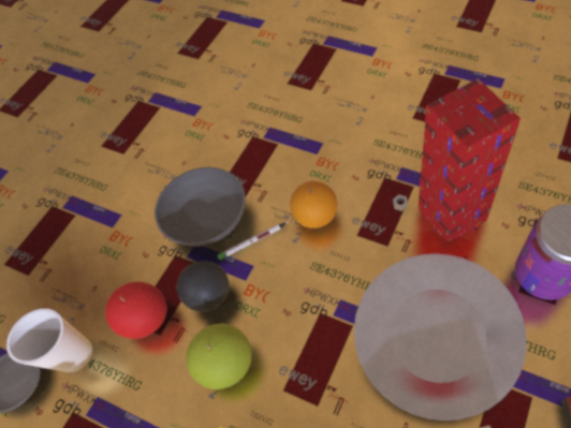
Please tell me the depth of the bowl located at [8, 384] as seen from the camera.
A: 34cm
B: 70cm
B
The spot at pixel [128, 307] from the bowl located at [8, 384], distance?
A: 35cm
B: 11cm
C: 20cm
C
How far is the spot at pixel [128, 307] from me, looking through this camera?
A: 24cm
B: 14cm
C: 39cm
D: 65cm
D
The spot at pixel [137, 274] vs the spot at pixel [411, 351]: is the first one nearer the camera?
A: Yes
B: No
B
